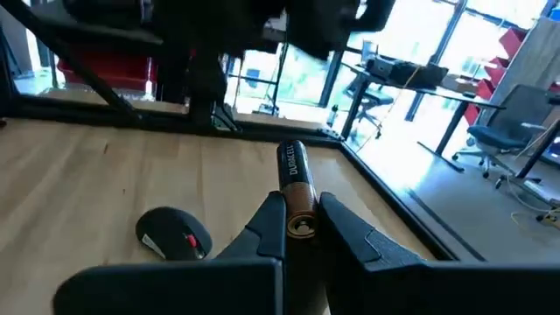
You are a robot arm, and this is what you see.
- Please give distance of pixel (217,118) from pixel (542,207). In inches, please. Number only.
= 130.4
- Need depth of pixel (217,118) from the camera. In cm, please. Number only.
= 67.8
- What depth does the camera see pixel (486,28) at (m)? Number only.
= 3.523
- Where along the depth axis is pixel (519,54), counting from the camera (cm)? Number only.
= 334.9
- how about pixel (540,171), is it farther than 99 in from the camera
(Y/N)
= Y
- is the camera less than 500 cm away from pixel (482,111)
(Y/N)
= Y
